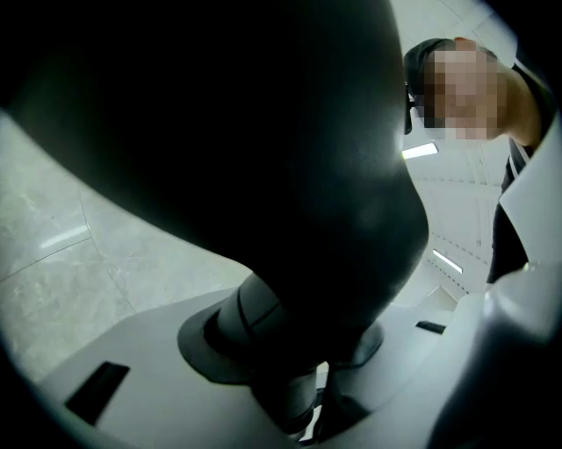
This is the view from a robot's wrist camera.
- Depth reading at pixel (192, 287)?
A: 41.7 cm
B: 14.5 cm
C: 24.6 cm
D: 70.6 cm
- A: 41.7 cm
